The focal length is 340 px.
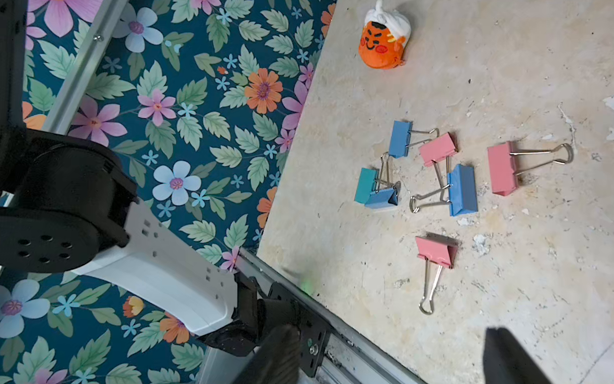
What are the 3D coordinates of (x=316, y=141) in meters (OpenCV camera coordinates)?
(0.027, -0.102, 0.711)

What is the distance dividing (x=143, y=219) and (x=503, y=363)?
368 millimetres

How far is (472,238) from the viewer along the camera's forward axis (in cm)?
34.6

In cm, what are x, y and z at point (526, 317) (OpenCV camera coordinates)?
(20.0, 10.8, 28.2)

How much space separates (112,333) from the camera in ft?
2.620

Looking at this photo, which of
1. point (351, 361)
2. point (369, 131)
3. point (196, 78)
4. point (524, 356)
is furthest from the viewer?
point (196, 78)

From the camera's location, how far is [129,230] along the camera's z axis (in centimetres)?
35.7

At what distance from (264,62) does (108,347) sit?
64.5 cm

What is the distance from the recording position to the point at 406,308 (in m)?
0.406

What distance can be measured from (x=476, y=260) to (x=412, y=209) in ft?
0.374

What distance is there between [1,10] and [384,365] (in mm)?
433

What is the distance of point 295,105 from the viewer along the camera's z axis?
3.025 ft

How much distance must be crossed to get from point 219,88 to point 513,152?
68.9 centimetres

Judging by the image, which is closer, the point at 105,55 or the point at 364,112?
the point at 364,112

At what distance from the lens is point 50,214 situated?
0.295 metres

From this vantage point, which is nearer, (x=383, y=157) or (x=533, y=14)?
(x=533, y=14)

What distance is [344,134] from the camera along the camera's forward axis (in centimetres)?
62.2

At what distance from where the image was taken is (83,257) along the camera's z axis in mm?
318

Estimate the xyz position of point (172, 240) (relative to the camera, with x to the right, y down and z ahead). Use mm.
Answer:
(-138, 46, 416)

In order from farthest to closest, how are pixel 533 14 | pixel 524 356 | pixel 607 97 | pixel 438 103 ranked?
1. pixel 438 103
2. pixel 533 14
3. pixel 607 97
4. pixel 524 356

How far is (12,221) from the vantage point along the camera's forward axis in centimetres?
28.3

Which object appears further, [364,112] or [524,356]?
[364,112]

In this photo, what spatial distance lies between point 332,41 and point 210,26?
27.7 centimetres
